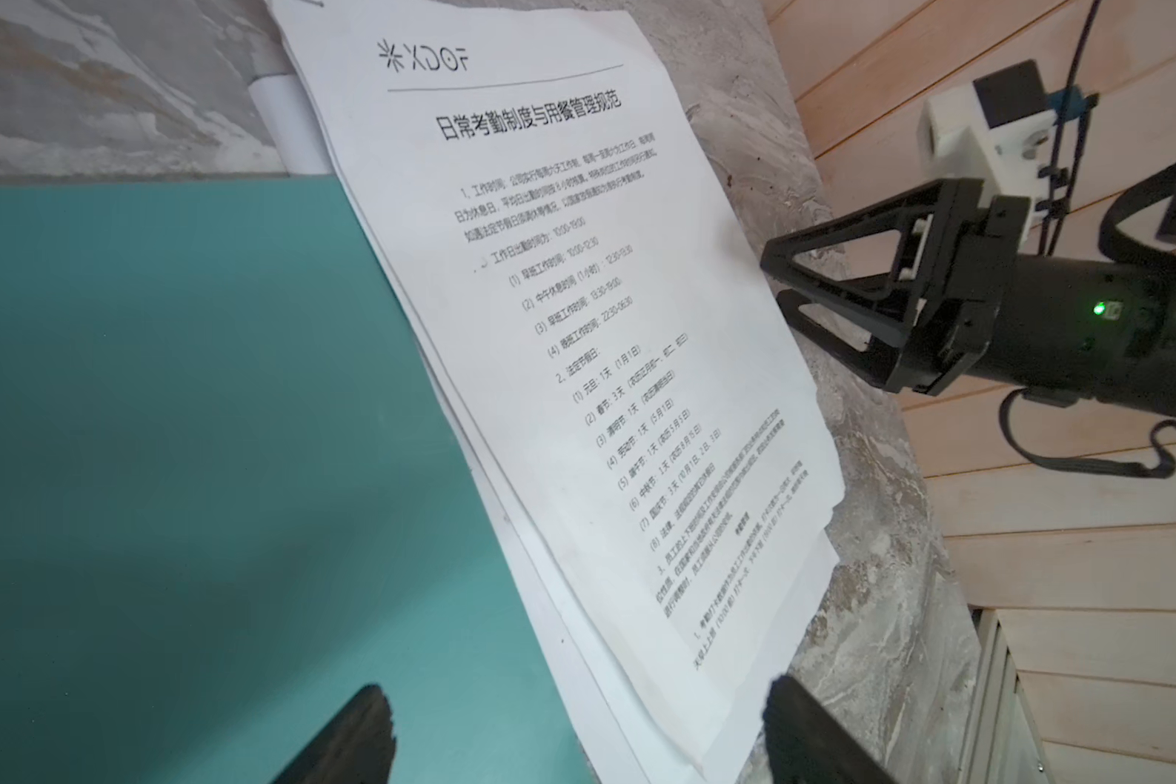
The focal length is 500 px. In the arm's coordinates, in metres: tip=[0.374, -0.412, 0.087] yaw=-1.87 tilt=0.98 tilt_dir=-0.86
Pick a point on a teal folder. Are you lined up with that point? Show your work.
Teal folder: at (188, 541)
Going straight down, the gripper lands at: (426, 673)
Gap right in the image ≈ -0.062 m
Gap up in the image ≈ 0.031 m
Image right, in the arm's axes = (cos(yaw), sin(yaw)) = (cos(-1.87), sin(-1.87)) = (-0.295, -0.956)
Image up, in the arm's axes = (-sin(yaw), cos(yaw)) = (0.956, -0.295)
Move = gap right × image right + gap up × image up = -0.062 × (-0.295, -0.956) + 0.031 × (0.956, -0.295) = (0.048, 0.050) m
New position = tip + move = (0.374, -0.412) + (0.048, 0.050) = (0.422, -0.362) m
Length of the move = √(0.048² + 0.050²) = 0.069 m
Lined up (within 0.02 m)? 0.069 ≥ 0.02, so no
